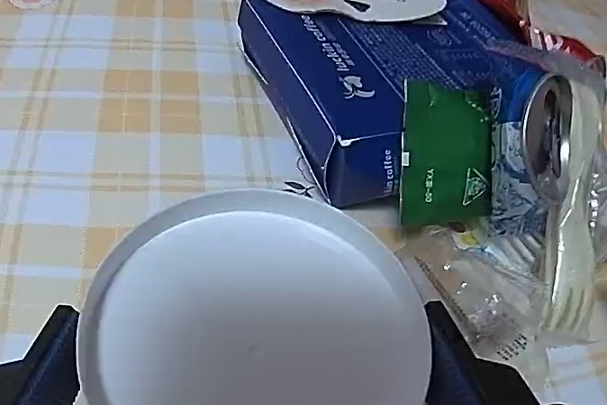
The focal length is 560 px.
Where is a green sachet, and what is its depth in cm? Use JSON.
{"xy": [442, 145], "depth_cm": 20.0}
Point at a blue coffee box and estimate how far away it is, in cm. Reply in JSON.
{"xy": [322, 96], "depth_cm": 22.3}
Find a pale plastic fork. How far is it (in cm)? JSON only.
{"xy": [574, 251], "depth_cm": 20.2}
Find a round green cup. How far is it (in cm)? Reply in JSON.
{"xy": [249, 360], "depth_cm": 10.3}
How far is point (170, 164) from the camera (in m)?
0.242
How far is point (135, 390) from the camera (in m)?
0.096
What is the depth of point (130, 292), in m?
0.109
